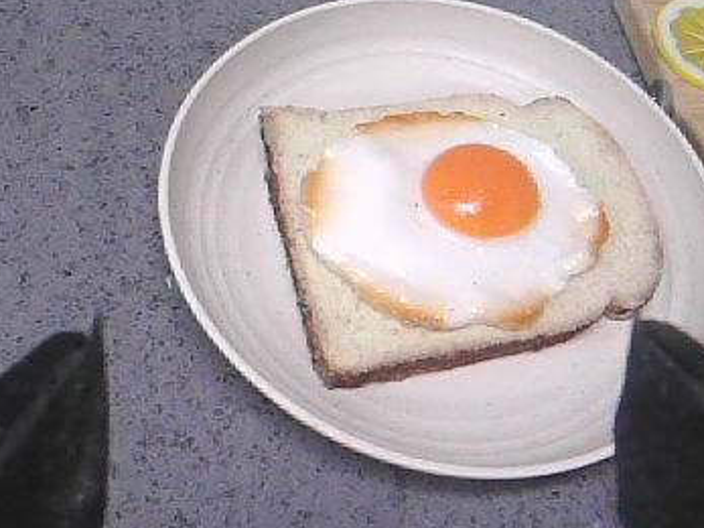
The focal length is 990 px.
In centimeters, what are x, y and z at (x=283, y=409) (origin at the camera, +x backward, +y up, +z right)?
(-29.5, -4.2, -2.0)

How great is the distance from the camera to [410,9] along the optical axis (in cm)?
39.2

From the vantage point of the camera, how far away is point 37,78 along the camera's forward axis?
0.37 meters

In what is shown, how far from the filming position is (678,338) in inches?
4.07

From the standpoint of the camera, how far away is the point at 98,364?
0.343ft

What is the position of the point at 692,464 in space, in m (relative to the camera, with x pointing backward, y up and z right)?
(-0.094, -0.018, 0.031)

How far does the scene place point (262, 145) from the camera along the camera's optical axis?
14.36 inches

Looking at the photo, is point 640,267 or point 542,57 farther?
point 542,57

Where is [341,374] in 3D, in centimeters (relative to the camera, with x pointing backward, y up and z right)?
(-30.9, -3.3, -0.3)

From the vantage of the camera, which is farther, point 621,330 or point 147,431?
point 621,330

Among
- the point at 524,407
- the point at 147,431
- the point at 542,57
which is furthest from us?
the point at 542,57

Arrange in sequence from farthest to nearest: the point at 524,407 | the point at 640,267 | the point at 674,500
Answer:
the point at 640,267 → the point at 524,407 → the point at 674,500

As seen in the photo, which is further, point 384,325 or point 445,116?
point 445,116

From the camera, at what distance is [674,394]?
0.10 m

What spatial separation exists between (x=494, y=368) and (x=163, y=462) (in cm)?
11.0

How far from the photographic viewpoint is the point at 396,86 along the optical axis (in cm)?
39.4

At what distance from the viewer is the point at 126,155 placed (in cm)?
36.2

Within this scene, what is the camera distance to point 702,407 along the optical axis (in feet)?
0.30

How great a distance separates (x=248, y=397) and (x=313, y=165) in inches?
3.17

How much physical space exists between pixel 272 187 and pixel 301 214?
0.065 ft

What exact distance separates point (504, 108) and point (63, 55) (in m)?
0.17

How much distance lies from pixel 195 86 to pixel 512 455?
0.16 m

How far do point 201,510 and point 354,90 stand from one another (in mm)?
172
